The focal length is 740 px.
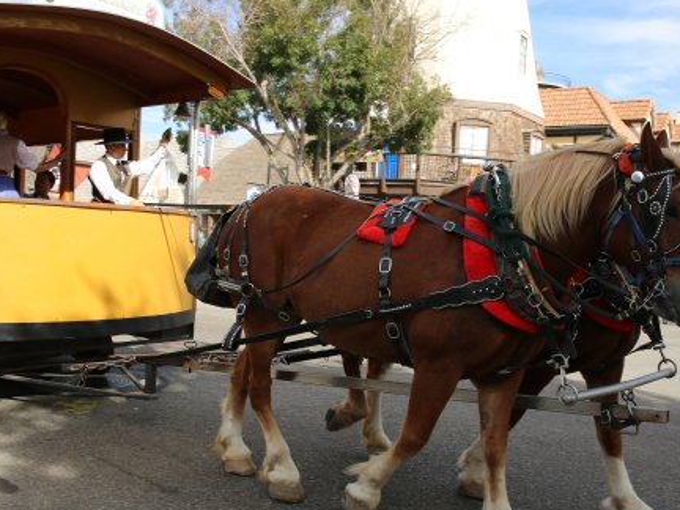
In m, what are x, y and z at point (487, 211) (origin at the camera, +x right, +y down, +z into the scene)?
(0.67, -0.19, 3.37)

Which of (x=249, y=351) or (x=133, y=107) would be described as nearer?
(x=249, y=351)

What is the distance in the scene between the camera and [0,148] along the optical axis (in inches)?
229

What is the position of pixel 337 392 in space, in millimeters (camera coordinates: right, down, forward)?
(-23, 1229, 6514)

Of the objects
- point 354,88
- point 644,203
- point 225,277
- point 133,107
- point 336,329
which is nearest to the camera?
point 644,203

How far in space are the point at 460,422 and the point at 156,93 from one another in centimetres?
390

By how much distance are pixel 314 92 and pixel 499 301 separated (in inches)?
622

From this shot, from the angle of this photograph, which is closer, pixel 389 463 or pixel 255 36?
pixel 389 463

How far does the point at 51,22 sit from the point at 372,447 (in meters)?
3.59

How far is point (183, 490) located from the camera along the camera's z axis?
3.92 meters

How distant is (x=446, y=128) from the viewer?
29020 mm

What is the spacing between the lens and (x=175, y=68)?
587cm

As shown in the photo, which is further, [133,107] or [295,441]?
[133,107]

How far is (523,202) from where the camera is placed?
3.32 m

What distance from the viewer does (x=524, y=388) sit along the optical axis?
403 centimetres

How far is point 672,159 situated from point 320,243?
1699 mm

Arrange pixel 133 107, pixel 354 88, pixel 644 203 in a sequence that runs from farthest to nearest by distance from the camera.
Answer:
pixel 354 88, pixel 133 107, pixel 644 203

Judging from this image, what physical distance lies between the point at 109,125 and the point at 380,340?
4.10 meters

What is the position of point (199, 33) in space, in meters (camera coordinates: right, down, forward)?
(-3.57, -5.59, 18.74)

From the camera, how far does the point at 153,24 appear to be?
5.50 meters

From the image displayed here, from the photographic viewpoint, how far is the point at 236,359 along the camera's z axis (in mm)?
4625

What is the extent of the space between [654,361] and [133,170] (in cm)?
723

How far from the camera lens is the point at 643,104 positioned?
41.0 metres
